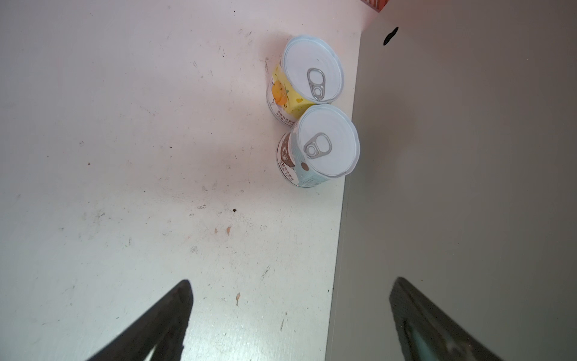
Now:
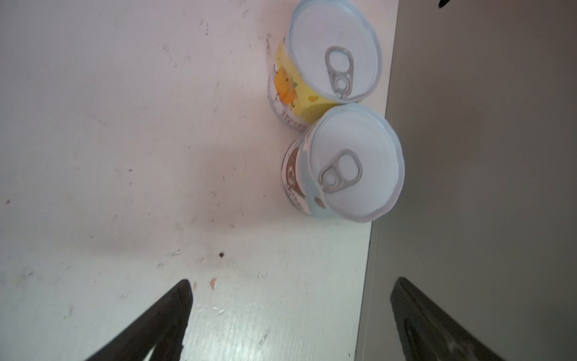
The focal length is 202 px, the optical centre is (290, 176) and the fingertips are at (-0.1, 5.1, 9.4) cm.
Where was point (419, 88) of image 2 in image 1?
[372, 98]
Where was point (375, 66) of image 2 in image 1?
[339, 81]
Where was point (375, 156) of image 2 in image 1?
[340, 138]
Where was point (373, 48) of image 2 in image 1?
[338, 70]
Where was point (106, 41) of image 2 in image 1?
[154, 57]
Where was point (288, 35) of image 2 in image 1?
[283, 59]
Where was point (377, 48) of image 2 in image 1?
[341, 70]
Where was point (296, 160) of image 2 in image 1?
[288, 141]
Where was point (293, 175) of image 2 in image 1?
[286, 152]
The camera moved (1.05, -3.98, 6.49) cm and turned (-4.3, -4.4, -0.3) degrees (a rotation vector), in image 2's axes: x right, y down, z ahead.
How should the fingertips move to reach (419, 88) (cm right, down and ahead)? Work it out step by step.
Match in image 1: (372, 98)
Lens distortion: small
With the camera's turn undone = (372, 98) rotated by (4.3, 4.4, 0.3) degrees = (394, 77)
Disparity in x = 394 - 419 = -25 px
Pixels from centre = 394 - 290 = 104 px
Depth = (focal length × move right - pixels from centre × move ahead) / disparity = (202 × 1.05 - 104 × 6.49) / (-25) = (212.1 - 674.96) / (-25) = -462.86 / (-25) = 18.5 cm
Right of the camera ≈ 11.8 cm
Down from the camera ≈ -7.6 cm
From the fingertips = (right, down, depth) - fingertips = (11.8, -7.6, 18.5) - (-0.1, 5.1, 9.4) = (11.9, -12.7, 9.1) cm
Is that point where the fingertips would close? no
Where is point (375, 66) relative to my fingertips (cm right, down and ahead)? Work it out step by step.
Match in image 1: (339, 81)
Lens distortion: small
With the camera's turn undone = (339, 81) rotated by (4.3, 4.4, 0.3) degrees = (359, 60)
Disparity in x = 359 - 375 = -16 px
Pixels from centre = 359 - 290 = 69 px
Depth = (focal length × move right - pixels from centre × move ahead) / disparity = (202 × 1.05 - 69 × 6.49) / (-16) = (212.1 - 447.81) / (-16) = -235.71 / (-16) = 14.7 cm
Right of the camera ≈ 6.2 cm
Down from the camera ≈ -7.5 cm
From the fingertips = (right, down, depth) - fingertips = (6.2, -7.5, 14.7) - (-0.1, 5.1, 9.4) = (6.3, -12.6, 5.3) cm
Is that point where the fingertips would close? no
